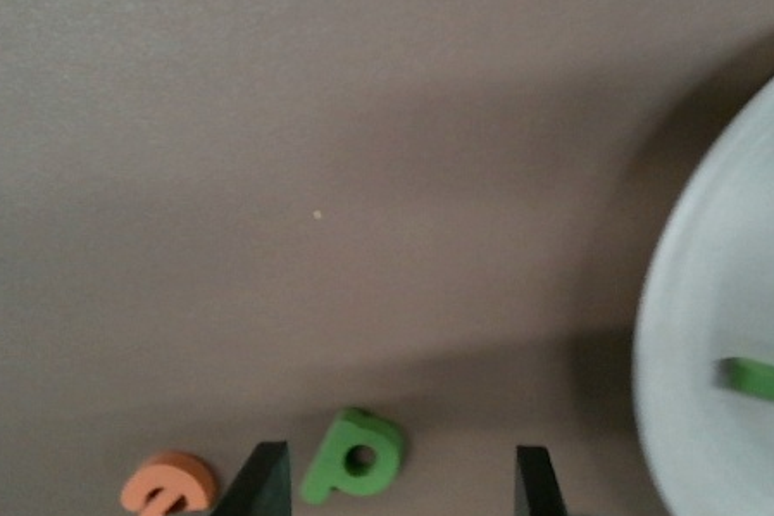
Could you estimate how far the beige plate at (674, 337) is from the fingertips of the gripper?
That's about 8.5 cm.

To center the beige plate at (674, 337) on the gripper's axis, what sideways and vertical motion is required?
Move the gripper 7.5 cm to the right and 2.8 cm up.

